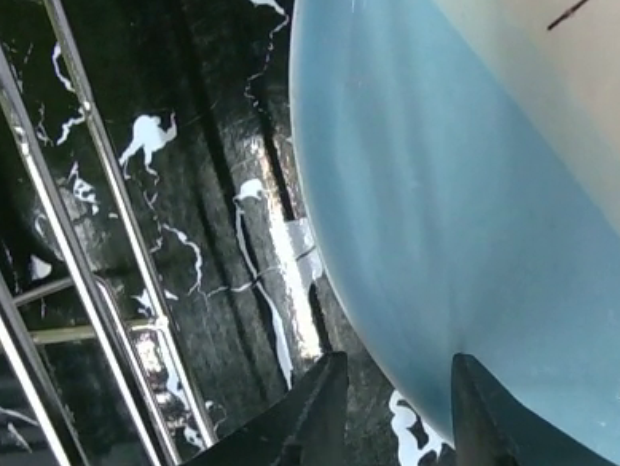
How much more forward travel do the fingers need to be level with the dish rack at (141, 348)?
~0.024m
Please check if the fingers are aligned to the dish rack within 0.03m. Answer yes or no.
no
